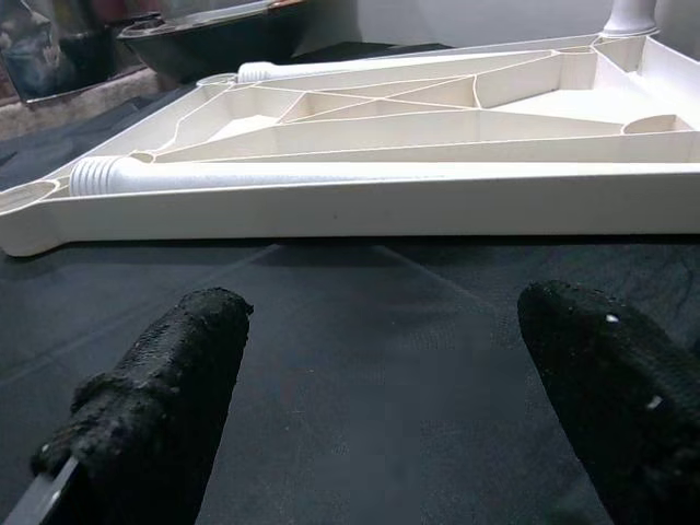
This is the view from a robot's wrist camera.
Input: Compute the depth of the spot at pixel column 14, row 301 in camera coordinates. Measure in millimeters.
Output: The depth is 228 mm.
Input: The loose threaded leg at column 327, row 174 is how far from the camera in millimeters?
Output: About 224 mm from the camera.
Input: How far off is the spot at pixel column 195, row 140 from the loose threaded leg at column 327, row 174 in millimeters?
Output: Roughly 226 mm.
Input: Tell me the distance from the viewpoint to the spot at pixel column 492, row 199. Measure in millimeters.
Output: It's 200 mm away.
Input: Along the viewing direction, how far away is the spot at pixel column 534, row 508 in millimeters?
Output: 108 mm from the camera.
Input: Tell me the distance from the viewpoint to the spot at pixel column 606, row 368. Measure in millimeters.
Output: 68 mm or so.
Input: Please tell me the depth of the spot at pixel column 195, row 140 as seen from the camera. Measure in millimeters.
Output: That's 396 mm.
Input: the depth at the spot at pixel column 676, row 173 in millimeters?
Output: It's 174 mm away.
